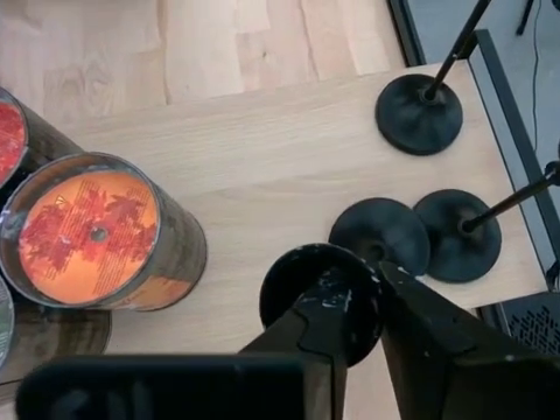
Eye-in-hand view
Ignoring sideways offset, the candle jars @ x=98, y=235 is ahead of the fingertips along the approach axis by 8 cm.
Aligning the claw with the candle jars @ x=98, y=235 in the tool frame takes 12 cm left and 2 cm down.
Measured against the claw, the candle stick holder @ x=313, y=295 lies left.
